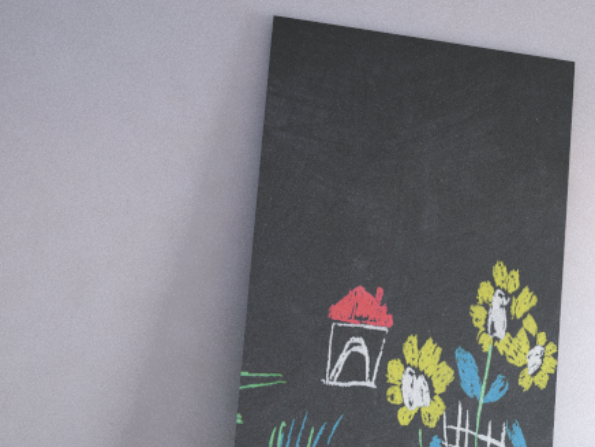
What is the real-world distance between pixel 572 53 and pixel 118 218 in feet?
4.97

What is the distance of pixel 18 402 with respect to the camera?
3.50m

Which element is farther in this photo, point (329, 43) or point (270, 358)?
point (329, 43)

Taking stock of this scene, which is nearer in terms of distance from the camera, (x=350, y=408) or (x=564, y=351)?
(x=350, y=408)

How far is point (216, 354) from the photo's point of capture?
11.8 ft

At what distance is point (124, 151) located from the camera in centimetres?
363

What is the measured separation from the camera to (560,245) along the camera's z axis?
146 inches

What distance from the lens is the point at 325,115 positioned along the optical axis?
3.67 metres

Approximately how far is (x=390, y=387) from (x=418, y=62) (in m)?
1.00

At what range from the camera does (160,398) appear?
140 inches

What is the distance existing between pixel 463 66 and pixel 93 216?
1.22 metres

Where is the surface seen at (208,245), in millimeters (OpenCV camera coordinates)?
(-266, 67, 3633)

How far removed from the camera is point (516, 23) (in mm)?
3861

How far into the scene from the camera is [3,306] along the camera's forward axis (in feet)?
11.6

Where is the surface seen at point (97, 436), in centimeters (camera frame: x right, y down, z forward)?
(-59, 62, 351)

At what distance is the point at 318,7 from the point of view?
149 inches

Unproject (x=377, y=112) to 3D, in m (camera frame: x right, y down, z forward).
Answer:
(0.24, -0.33, 3.70)

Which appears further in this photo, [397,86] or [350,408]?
[397,86]

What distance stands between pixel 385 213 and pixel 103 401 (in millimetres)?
1003

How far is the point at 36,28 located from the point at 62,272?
0.72 metres

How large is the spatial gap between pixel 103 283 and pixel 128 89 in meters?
0.58
